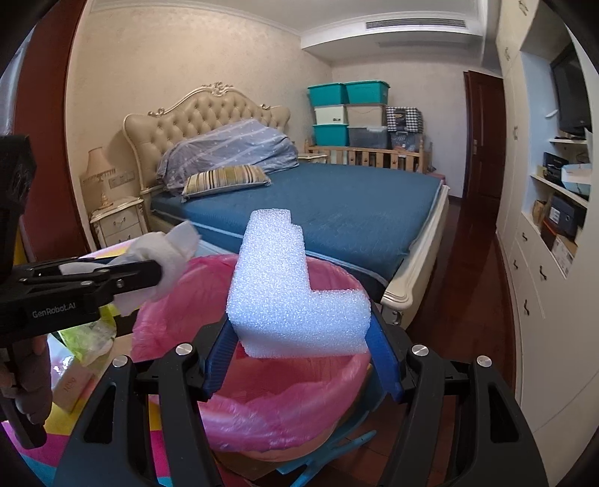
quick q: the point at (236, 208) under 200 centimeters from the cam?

Yes

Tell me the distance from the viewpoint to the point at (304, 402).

The point at (304, 402) sits about 11.7 centimeters away.

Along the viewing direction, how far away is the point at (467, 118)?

The point at (467, 118) sits about 235.1 centimeters away.

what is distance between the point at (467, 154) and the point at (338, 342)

~380.9 centimeters

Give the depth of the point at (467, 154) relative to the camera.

Around 260.5 centimeters.

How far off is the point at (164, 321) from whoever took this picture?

Approximately 20.9 centimeters.

